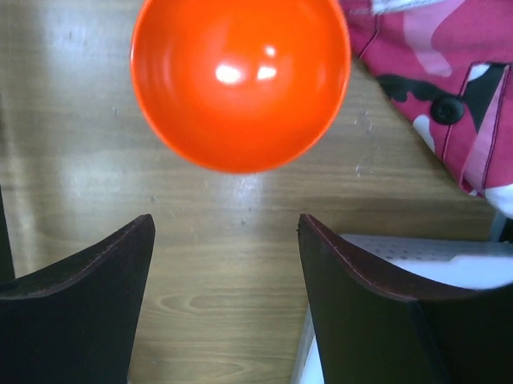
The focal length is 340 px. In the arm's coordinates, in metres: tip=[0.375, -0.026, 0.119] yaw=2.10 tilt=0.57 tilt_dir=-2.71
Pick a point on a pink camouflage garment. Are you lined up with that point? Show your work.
Pink camouflage garment: pixel (431, 29)
Going straight down, the gripper lands at: (220, 163)
Error right in the image ≈ 0.113 m
Error up in the image ≈ 0.084 m
Image right, in the arm's axes = (cos(yaw), sin(yaw)) = (cos(2.10), sin(2.10)) = (-0.505, 0.863)
Image up, in the arm's axes = (-sin(yaw), cos(yaw)) = (-0.863, -0.505)
Move = error right × image right + error up × image up = 0.113 × (-0.505, 0.863) + 0.084 × (-0.863, -0.505) = (-0.130, 0.055) m
Goal = tip + move = (0.375, -0.026) + (-0.130, 0.055) = (0.245, 0.029) m
Length of the move = √((-0.130)² + 0.055²) = 0.141 m
Lined up (within 0.02 m)? 0.141 ≥ 0.02, so no
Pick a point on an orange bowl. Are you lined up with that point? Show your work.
Orange bowl: pixel (240, 55)
Going straight down, the gripper lands at: (220, 163)
Error right in the image ≈ 0.013 m
Error up in the image ≈ 0.072 m
Image right, in the arm's axes = (cos(yaw), sin(yaw)) = (cos(2.10), sin(2.10)) = (-0.505, 0.863)
Image up, in the arm's axes = (-sin(yaw), cos(yaw)) = (-0.863, -0.505)
Move = error right × image right + error up × image up = 0.013 × (-0.505, 0.863) + 0.072 × (-0.863, -0.505) = (-0.069, -0.025) m
Goal = tip + move = (0.375, -0.026) + (-0.069, -0.025) = (0.306, -0.051) m
Length of the move = √((-0.069)² + (-0.025)²) = 0.073 m
Lined up (within 0.02 m)? 0.073 ≥ 0.02, so no
